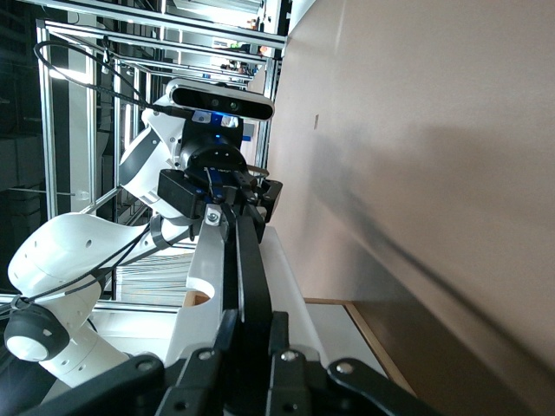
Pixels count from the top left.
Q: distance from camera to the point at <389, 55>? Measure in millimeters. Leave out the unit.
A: 376
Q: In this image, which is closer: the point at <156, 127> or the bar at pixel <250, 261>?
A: bar at pixel <250, 261>
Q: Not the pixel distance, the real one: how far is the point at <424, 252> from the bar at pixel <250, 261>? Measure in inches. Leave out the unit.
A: 6.7
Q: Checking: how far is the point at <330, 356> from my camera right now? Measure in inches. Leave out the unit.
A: 12.8
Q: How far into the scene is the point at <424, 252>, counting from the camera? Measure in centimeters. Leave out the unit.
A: 28.0
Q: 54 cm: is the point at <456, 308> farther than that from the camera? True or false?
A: false
